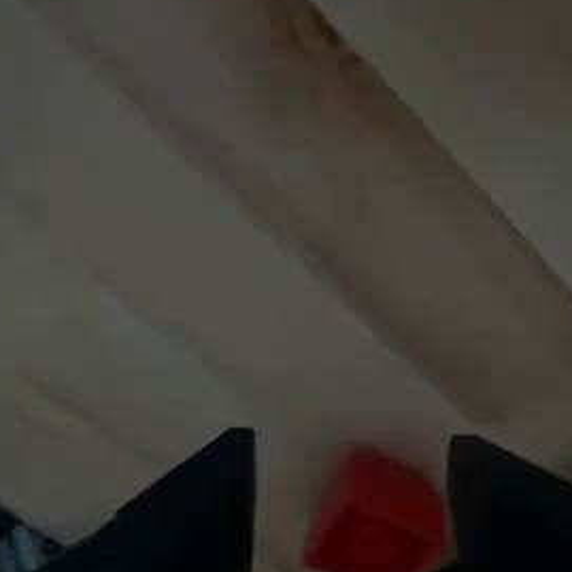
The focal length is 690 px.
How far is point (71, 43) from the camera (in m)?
0.156
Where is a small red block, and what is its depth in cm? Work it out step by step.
Position in the image: (368, 522)
Endpoints: (322, 498), (443, 554)
Apparent span = √((443 - 322)² + (554 - 498)²) = 133 px
Real span ≈ 3.9 cm
Depth = focal length × real span / apparent span = 690 × 3.9 / 133 = 20.2 cm
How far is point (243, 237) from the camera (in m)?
0.176
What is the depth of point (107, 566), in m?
0.063
